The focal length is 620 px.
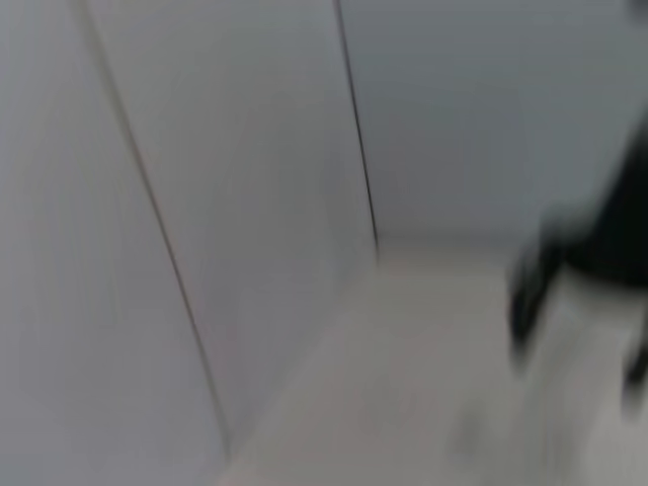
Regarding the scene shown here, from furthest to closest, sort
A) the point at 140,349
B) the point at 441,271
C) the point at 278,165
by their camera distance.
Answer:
1. the point at 441,271
2. the point at 278,165
3. the point at 140,349

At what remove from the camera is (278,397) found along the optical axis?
66.6 centimetres

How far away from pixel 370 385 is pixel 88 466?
0.318 m

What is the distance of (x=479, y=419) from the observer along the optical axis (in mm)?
606

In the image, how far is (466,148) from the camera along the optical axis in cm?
76.5

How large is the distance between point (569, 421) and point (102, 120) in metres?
0.485

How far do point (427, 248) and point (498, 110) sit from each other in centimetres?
21.9

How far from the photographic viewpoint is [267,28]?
60.0cm

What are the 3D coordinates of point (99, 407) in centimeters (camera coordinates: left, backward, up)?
(15.5, -44.4, -11.6)

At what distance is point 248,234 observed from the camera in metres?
0.597

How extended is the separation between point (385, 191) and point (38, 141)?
0.524 metres

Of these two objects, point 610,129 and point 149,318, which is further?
point 610,129

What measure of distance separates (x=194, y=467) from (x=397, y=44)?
509 millimetres

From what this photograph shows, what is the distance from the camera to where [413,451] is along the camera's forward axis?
58.5 cm

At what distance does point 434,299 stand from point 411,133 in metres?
0.214

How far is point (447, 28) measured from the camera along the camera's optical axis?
699 millimetres

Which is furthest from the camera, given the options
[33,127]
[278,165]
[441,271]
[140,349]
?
[441,271]

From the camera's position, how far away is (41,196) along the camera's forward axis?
0.386m

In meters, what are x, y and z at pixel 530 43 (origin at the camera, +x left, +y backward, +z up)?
(-0.231, -0.678, 0.221)

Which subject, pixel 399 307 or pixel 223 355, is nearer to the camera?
pixel 223 355

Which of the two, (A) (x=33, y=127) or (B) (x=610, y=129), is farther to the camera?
(B) (x=610, y=129)

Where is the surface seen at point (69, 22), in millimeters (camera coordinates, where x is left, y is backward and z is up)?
(158, -397, 142)

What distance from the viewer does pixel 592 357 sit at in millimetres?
655
